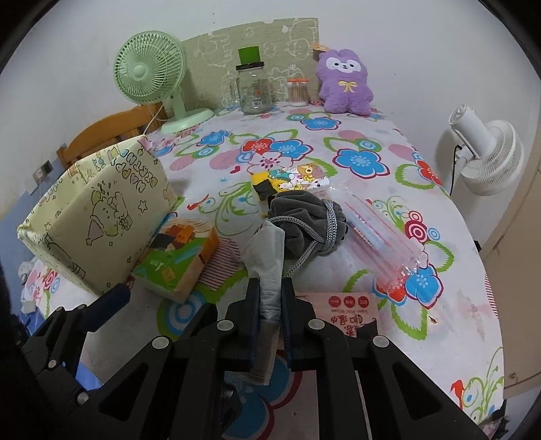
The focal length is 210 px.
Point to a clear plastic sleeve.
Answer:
(382, 237)

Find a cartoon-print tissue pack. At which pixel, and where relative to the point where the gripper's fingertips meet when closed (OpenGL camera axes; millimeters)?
[290, 180], offset (21, 88, -77)

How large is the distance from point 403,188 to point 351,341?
217 millimetres

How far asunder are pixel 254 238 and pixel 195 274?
6.4cm

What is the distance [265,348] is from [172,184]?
26.8cm

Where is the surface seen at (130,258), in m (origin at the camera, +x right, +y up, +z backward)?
(-0.138, -0.026, -0.174)

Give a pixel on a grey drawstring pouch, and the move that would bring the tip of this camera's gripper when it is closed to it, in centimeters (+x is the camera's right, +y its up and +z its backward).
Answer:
[304, 220], offset (2.3, 4.4, -1.3)

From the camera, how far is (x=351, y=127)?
1.162 feet

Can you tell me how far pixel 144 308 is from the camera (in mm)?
151

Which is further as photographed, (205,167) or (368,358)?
(205,167)

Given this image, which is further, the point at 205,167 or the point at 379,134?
the point at 379,134

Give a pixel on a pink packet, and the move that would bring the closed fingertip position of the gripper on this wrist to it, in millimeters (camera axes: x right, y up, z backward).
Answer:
(341, 312), offset (47, -17, 5)

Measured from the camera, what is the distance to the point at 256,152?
30.9 cm

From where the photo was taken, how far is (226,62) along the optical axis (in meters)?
0.478

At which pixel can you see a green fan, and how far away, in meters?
(152, 71), 0.327 meters

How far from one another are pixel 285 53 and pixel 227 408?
706 mm

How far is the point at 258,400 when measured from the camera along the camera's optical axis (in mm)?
98

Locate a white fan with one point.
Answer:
[487, 159]

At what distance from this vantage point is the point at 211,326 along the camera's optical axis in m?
0.077

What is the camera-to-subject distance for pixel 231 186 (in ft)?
0.831

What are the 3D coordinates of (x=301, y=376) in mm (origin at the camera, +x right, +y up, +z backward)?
(20, -90, -106)

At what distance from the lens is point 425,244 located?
15.6 centimetres

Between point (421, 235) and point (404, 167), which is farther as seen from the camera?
point (404, 167)
